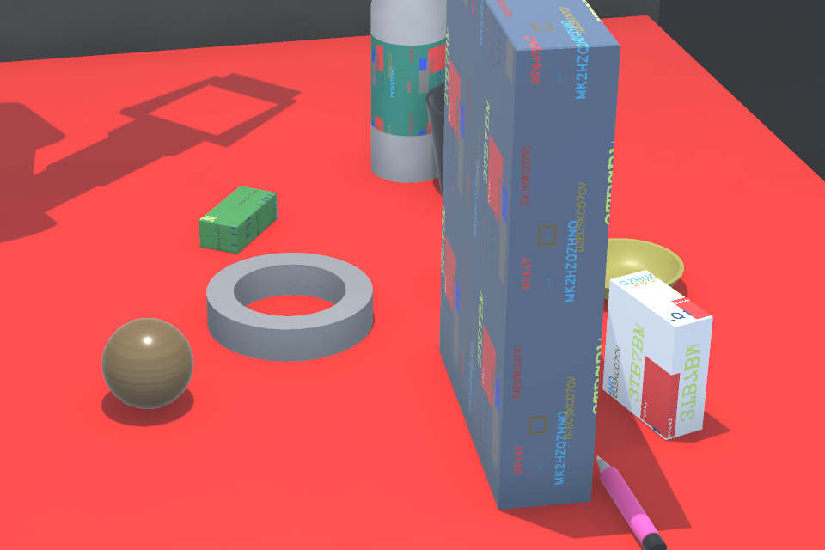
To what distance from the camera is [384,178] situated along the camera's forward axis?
150.4 cm

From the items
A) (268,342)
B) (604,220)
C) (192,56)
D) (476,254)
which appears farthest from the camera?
(192,56)

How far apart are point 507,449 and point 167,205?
0.48 meters

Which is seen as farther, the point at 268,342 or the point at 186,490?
the point at 268,342

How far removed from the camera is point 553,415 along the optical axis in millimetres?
1068

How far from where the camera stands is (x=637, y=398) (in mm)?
1179

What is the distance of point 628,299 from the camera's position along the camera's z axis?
116.4cm

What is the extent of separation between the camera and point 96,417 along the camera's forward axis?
46.35 inches

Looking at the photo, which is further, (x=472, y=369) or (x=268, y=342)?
(x=268, y=342)

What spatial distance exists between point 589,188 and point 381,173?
513 mm

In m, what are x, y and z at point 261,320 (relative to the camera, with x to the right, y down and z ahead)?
(-0.099, 0.030, 1.241)

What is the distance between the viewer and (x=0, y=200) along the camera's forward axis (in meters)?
1.46

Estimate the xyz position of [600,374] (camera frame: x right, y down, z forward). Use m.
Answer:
(0.122, 0.065, 1.232)

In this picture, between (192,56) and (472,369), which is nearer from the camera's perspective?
(472,369)

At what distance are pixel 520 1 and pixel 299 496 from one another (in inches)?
12.31

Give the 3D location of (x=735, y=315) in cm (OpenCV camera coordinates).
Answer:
(22.3, 2.8, 130.7)

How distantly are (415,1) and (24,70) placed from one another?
1.467 feet

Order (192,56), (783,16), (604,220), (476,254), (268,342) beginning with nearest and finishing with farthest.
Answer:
(604,220) → (476,254) → (268,342) → (192,56) → (783,16)

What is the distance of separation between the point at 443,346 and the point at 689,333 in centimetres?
18.2

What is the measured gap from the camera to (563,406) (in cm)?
106.6

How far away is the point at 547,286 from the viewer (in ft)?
3.38

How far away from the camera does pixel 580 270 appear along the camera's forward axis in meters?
1.03

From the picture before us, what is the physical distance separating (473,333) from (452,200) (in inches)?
3.60
